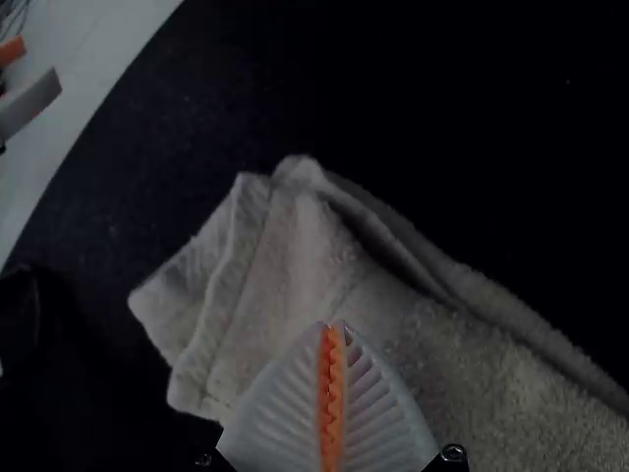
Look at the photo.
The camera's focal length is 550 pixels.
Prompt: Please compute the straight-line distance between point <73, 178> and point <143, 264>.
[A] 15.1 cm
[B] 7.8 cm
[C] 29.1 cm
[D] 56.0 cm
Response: A

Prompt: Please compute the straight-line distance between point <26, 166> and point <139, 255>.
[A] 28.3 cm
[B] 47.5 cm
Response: A

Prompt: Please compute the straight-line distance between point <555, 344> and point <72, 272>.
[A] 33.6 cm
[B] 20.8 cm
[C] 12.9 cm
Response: A

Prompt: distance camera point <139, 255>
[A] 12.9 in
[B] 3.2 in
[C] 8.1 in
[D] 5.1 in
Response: A

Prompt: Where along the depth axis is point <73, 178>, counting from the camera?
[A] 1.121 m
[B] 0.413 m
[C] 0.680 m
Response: B

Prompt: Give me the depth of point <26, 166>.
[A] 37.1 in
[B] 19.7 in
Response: B

